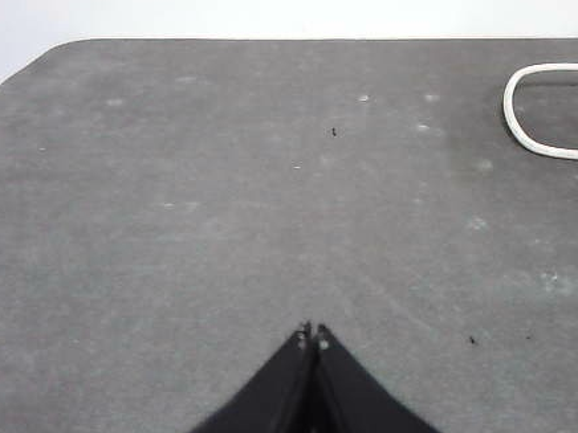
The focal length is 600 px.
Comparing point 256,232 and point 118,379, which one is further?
point 256,232

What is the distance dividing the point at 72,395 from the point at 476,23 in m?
0.655

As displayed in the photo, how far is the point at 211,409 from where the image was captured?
0.890 ft

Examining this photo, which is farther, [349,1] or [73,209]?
[349,1]

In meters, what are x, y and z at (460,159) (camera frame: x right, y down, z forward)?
(0.135, -0.045, 0.469)

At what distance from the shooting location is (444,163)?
0.464 m

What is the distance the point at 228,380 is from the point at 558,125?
38.6cm

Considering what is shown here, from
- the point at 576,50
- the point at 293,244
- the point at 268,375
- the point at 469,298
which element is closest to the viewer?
the point at 268,375

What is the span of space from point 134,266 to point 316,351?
267 millimetres

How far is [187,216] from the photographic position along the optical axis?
1.349 feet

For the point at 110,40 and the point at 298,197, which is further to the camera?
the point at 110,40

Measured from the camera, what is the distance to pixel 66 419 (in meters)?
0.271

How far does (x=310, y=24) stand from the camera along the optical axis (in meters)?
0.752

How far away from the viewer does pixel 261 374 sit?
10.5 cm

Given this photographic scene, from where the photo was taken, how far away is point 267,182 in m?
0.448

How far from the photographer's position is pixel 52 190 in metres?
0.448

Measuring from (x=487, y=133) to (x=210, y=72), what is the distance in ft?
1.014

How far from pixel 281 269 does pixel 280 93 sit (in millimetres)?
292

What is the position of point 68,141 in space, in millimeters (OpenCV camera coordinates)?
(-186, -64, 519)

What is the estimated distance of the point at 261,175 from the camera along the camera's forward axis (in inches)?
17.98

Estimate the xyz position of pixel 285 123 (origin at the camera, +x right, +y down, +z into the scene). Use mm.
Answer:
(-3, -83, 539)

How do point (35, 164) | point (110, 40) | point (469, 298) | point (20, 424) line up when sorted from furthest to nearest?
point (110, 40)
point (35, 164)
point (469, 298)
point (20, 424)

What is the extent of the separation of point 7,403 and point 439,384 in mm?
198
